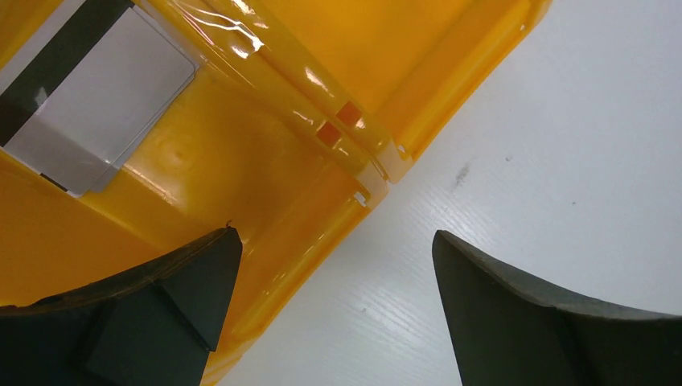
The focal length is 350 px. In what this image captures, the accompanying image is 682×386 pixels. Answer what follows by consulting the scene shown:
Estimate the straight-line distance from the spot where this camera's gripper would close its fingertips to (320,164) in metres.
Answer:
0.06

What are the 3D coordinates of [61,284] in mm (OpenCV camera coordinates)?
(-141, 43, 170)

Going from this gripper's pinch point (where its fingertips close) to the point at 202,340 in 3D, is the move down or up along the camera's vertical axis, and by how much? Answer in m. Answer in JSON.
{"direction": "down", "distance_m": 0.030}

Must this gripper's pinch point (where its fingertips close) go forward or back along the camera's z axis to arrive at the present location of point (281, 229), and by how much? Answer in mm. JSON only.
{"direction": "forward", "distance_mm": 52}

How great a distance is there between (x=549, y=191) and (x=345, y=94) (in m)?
0.20

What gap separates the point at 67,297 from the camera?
76mm

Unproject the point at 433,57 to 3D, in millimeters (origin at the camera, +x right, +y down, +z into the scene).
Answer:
(48, -76, 189)

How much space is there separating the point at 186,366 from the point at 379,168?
0.09m

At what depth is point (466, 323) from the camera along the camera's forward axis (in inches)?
4.15

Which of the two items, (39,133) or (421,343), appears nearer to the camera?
(39,133)

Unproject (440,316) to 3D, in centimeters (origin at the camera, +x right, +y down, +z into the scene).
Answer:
(7.1, 9.0, 26.1)

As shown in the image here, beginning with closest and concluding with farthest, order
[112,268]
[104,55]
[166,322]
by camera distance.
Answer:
[166,322]
[104,55]
[112,268]

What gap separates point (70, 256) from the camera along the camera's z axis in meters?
0.17

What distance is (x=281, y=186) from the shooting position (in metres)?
0.20

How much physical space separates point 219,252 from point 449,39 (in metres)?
0.16

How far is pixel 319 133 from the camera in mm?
117

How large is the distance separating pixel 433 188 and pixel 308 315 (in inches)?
4.63

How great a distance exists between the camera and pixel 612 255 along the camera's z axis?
0.952 feet

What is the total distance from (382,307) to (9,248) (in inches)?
8.19

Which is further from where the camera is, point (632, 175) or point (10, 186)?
point (632, 175)

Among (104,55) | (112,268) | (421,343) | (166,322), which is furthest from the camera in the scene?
(421,343)

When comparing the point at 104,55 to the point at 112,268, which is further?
the point at 112,268

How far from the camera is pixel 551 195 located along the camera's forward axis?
254 millimetres

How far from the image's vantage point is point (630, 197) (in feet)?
0.91

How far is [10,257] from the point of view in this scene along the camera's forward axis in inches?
6.37

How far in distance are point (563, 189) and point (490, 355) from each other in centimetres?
21.3

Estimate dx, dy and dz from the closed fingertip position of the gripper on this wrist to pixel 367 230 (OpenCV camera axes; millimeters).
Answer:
(19, 5, 74)
